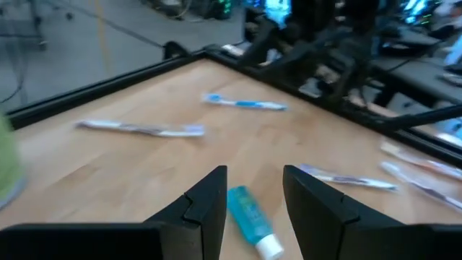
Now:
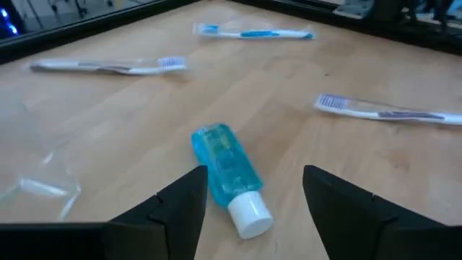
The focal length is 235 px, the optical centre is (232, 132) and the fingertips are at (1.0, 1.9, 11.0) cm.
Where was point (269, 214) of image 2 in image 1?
[282, 248]
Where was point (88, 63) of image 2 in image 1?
[127, 124]
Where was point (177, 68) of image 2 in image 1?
[199, 134]
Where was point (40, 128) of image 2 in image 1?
[106, 183]
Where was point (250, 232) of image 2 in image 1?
out of view
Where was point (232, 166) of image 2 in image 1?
[257, 217]
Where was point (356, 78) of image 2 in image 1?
[317, 147]
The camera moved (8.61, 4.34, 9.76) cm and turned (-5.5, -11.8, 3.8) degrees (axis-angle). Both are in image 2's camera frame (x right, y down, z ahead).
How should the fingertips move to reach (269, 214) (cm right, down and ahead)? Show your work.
Same point in image 1: (282, 248)
Lens distortion: small
Without the rotation = (282, 248) rotated by (5.5, 11.8, -3.8) degrees = (340, 223)
Parallax in x = 340 - 269 = 71 px
Pixels from centre = 340 - 232 = 108 px
Depth = (focal length · move right - pixels from centre · move ahead) / parallax = (235 · 8.61 - 108 · 9.76) / 71 = (2023.35 - 1054.08) / 71 = 969.27 / 71 = 13.7 cm
Right of the camera = (x - centre x) · depth / focal length = (269 - 232) · 13.7 / 235 = 2.2 cm
Down from the camera = (y - centre y) · depth / focal length = (214 - 132) · 13.7 / 235 = 4.8 cm
From the fingertips = (right, down, depth) - fingertips = (2.2, 4.8, 13.7) - (1.0, 1.9, 11.0) = (1.2, 2.9, 2.7) cm
Is that point where the fingertips would close? no
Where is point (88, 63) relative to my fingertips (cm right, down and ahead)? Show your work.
Same point in image 1: (127, 124)
Lens distortion: small
Without the rotation = (127, 124) rotated by (5.5, 11.8, -3.8) degrees = (179, 108)
Parallax in x = 179 - 88 = 91 px
Pixels from centre = 179 - 232 = -53 px
Depth = (focal length · move right - pixels from centre · move ahead) / parallax = (235 · 8.61 - (-53) · 9.76) / 91 = (2023.35 - (-517.28)) / 91 = 2540.63 / 91 = 27.9 cm
Right of the camera ≈ -17.4 cm
Down from the camera ≈ -8.3 cm
From the fingertips = (right, down, depth) - fingertips = (-17.4, -8.3, 27.9) - (1.0, 1.9, 11.0) = (-18.4, -10.2, 16.9) cm
Is that point where the fingertips would close? no
